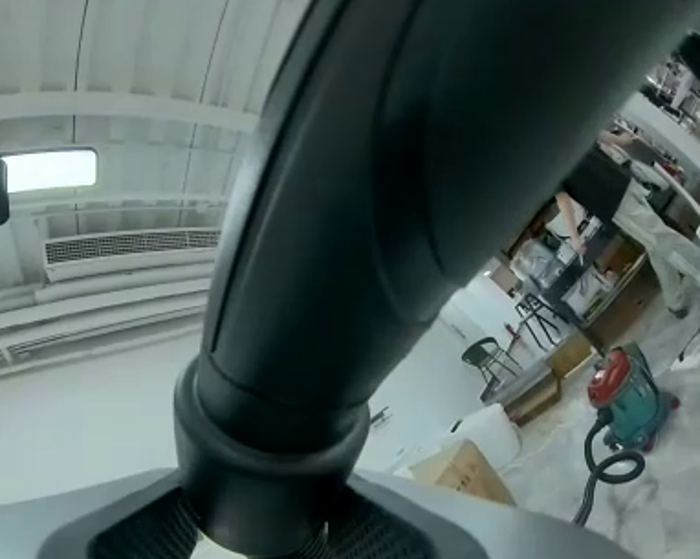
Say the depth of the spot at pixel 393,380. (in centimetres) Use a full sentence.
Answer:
In this image, the depth of the spot at pixel 393,380 is roughly 288 centimetres.
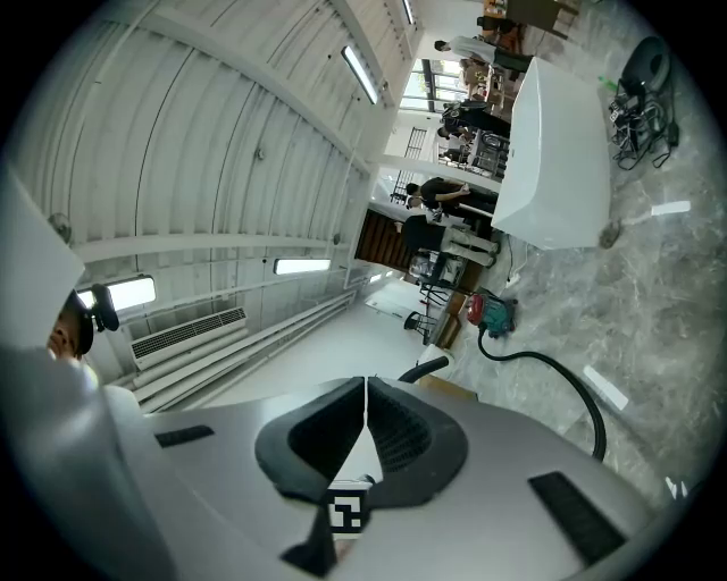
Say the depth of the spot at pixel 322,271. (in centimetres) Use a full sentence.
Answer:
In this image, the depth of the spot at pixel 322,271 is roughly 318 centimetres.
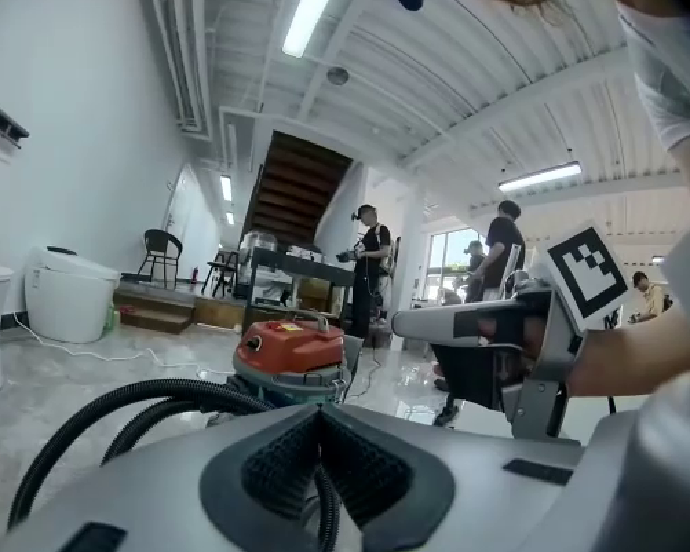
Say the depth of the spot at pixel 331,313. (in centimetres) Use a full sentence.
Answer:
In this image, the depth of the spot at pixel 331,313 is roughly 245 centimetres.
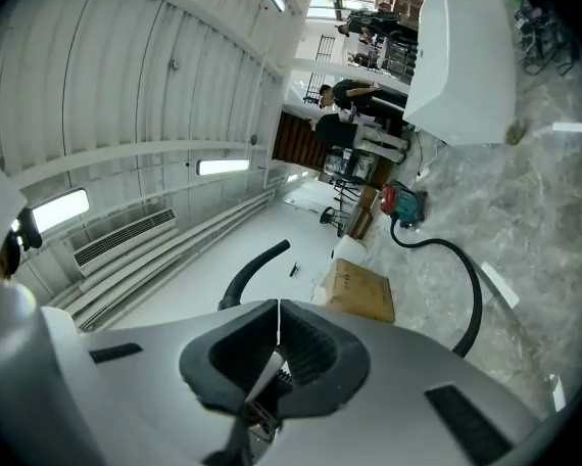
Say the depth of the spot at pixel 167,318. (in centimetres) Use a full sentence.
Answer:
In this image, the depth of the spot at pixel 167,318 is roughly 135 centimetres.
